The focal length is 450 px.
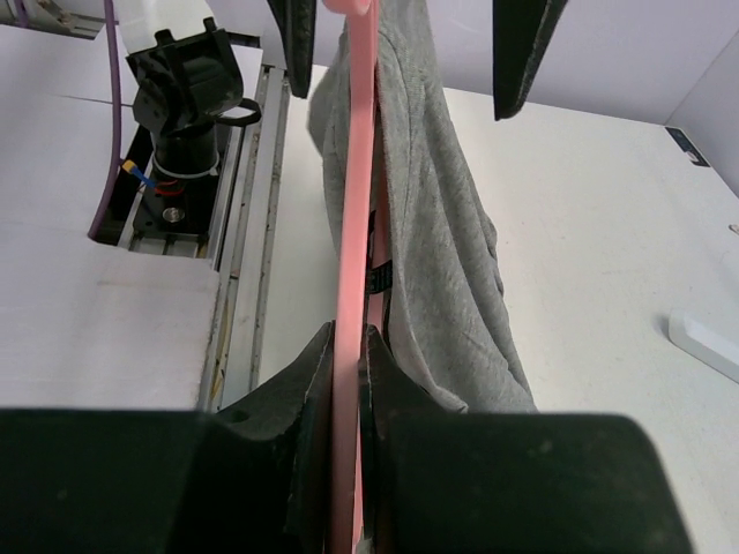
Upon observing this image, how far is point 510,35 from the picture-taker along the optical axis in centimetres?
18.1

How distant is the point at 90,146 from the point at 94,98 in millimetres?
91

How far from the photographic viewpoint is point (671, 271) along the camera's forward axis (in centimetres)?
55.6

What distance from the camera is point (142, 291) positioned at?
15.30 inches

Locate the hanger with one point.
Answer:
(350, 230)

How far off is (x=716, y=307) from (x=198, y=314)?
1.889 feet

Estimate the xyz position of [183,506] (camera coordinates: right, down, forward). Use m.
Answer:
(-0.016, 0.019, 0.038)

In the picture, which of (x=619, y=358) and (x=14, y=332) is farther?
(x=619, y=358)

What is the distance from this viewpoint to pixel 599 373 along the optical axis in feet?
1.430

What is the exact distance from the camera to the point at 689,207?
658mm

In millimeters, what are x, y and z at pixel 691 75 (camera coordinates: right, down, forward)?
(555, -360, 772)

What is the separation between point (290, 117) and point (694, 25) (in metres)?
0.654

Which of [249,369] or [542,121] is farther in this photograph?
[542,121]

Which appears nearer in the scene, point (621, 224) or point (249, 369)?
point (249, 369)

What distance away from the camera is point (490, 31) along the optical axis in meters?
0.698

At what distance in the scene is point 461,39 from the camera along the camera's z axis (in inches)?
27.75

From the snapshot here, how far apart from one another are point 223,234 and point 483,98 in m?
0.497

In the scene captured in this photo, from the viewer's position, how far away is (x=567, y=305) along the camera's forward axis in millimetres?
483
